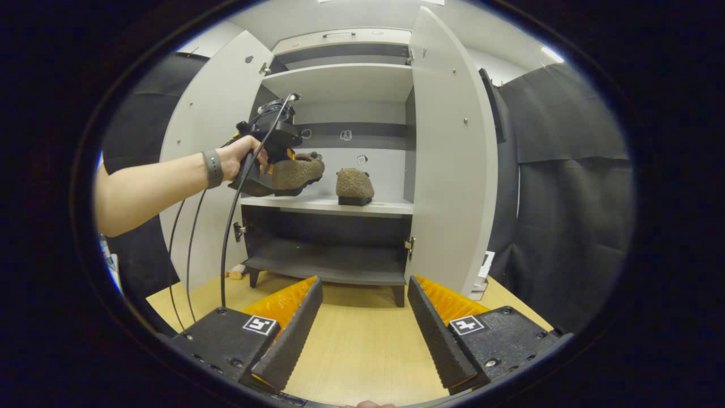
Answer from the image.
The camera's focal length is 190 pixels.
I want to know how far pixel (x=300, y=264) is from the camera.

Approximately 18.3in.

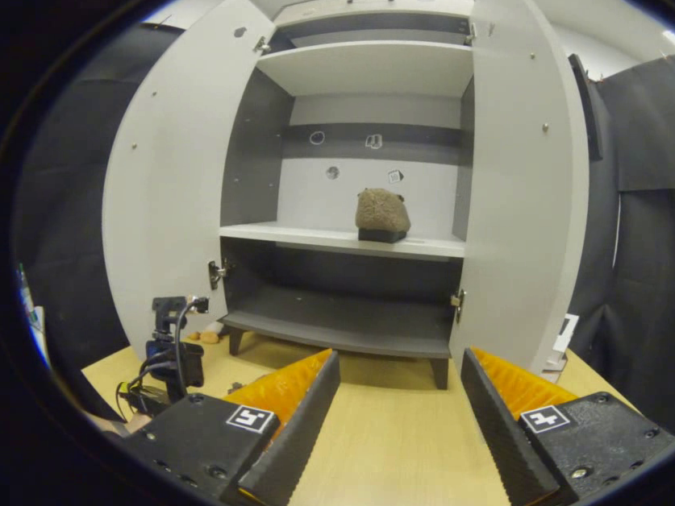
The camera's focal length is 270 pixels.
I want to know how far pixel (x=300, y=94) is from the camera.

Approximately 25.3in.

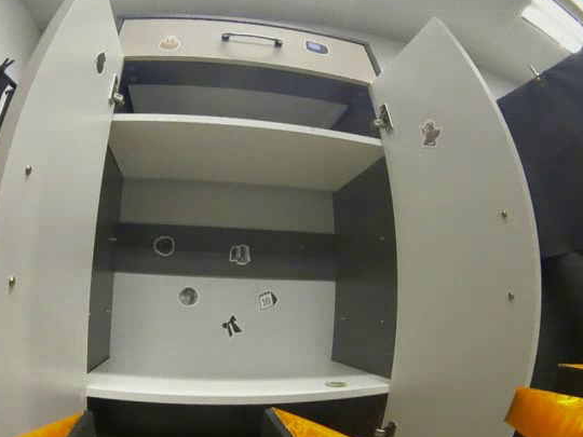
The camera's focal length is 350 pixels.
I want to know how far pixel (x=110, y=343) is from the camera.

Approximately 22.2in.

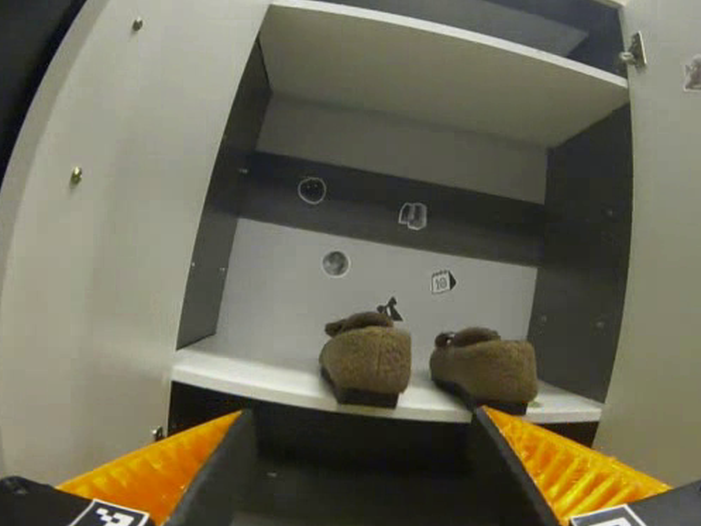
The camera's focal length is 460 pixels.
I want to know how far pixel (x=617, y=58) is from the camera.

Approximately 18.3in.

